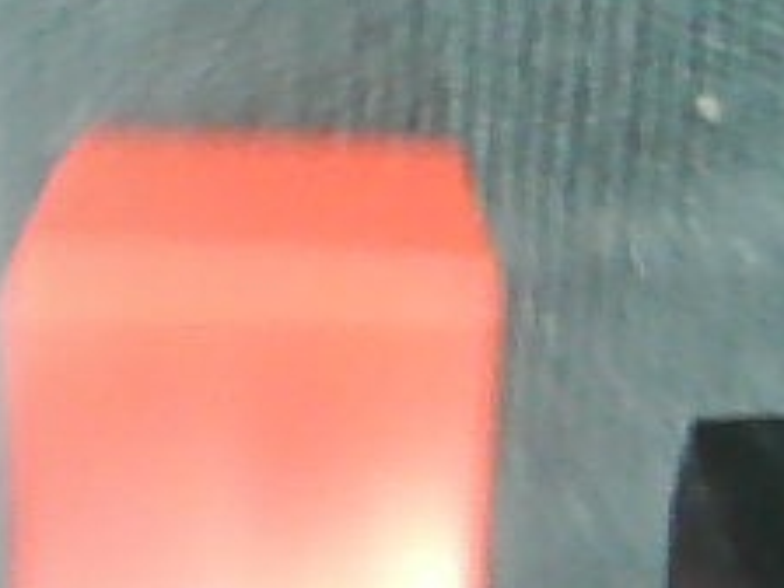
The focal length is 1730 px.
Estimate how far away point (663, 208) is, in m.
0.16
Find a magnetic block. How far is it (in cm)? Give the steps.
Position in the image: (250, 435)
Edges: (2, 433), (496, 443)
Span in pixels = √((496 − 2)² + (443 − 433)²) = 494 px
True span ≈ 3.6 cm
Distance = focal length × true span ÷ span in pixels = 1730 × 3.6 ÷ 494 = 12.6 cm
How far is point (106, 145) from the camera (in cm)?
15.7
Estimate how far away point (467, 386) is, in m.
0.13
